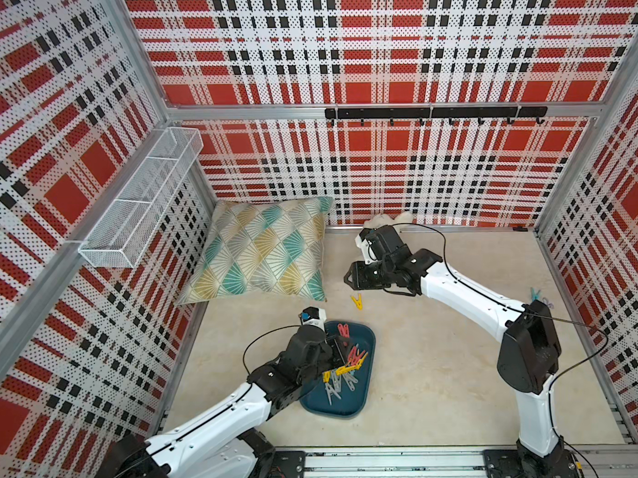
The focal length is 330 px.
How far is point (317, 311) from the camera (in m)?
0.78
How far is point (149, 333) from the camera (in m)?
0.86
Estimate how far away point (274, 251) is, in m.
0.96
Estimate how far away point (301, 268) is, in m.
0.94
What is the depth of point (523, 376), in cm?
51.4
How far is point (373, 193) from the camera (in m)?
1.19
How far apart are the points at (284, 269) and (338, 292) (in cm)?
20.8
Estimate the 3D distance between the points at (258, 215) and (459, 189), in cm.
68.4
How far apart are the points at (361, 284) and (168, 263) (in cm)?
58.3
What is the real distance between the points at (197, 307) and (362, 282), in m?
0.64
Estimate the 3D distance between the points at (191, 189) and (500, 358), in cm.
102.5
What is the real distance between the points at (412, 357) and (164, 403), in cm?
68.1
